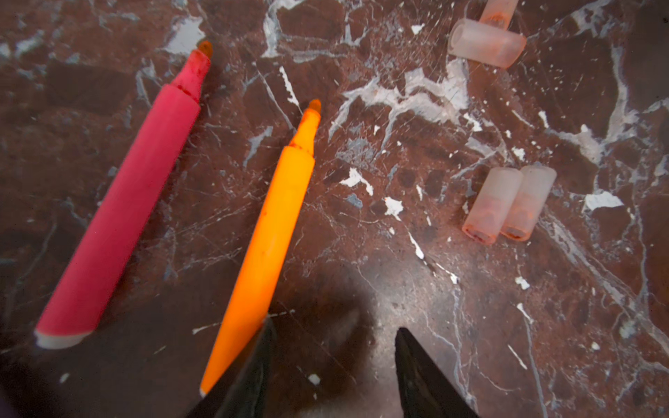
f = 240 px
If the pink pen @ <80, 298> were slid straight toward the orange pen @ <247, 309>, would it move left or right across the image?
Right.
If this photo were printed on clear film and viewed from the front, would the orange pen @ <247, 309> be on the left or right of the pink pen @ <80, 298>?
Right.
